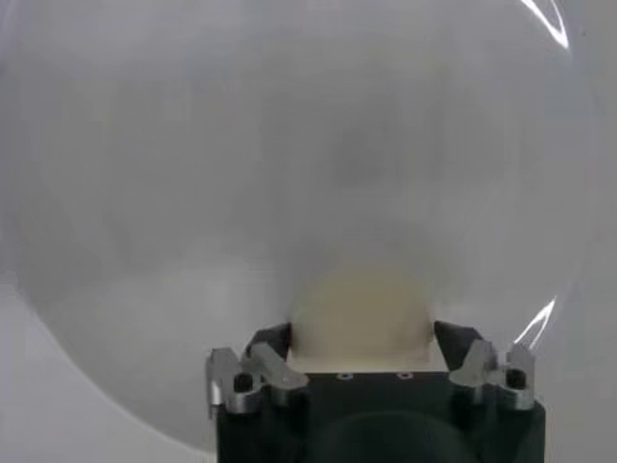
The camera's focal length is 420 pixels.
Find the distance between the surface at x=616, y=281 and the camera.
about 27.4 cm
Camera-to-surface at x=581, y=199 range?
about 24.9 cm
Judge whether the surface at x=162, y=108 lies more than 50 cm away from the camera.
no
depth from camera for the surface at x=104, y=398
about 21.5 cm
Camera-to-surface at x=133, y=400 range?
about 21.7 cm
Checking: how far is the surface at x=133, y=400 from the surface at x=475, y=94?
about 24.9 cm
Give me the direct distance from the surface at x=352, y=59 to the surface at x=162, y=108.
about 10.0 cm
